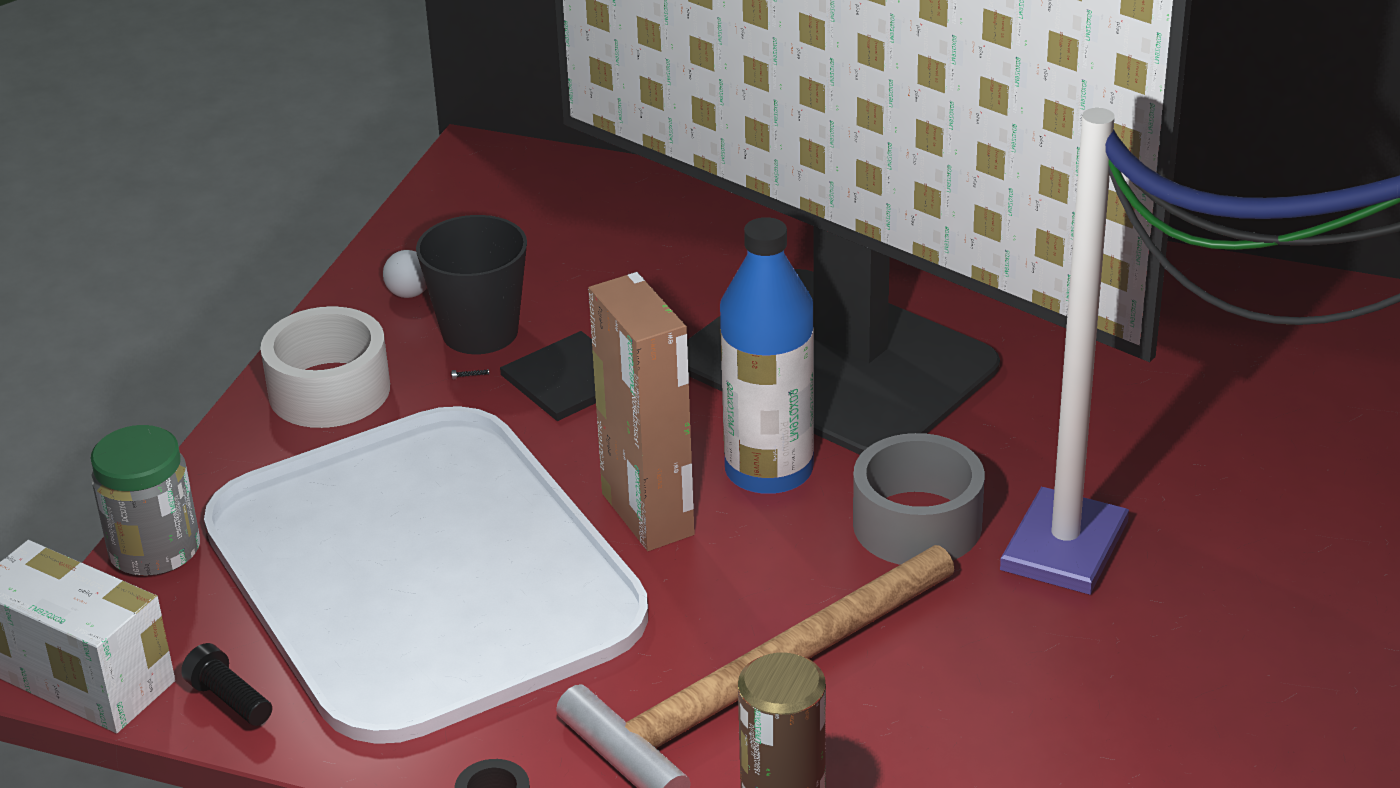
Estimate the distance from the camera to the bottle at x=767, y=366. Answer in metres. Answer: 1.78 meters, roughly.
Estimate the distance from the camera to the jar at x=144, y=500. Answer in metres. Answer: 1.75 meters, roughly.
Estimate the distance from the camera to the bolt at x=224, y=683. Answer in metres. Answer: 1.67 meters, roughly.
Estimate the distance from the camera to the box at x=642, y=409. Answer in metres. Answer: 1.72 meters, roughly.
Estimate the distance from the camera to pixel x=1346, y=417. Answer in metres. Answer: 1.91 meters, roughly.
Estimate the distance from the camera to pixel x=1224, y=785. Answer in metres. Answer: 1.60 meters, roughly.
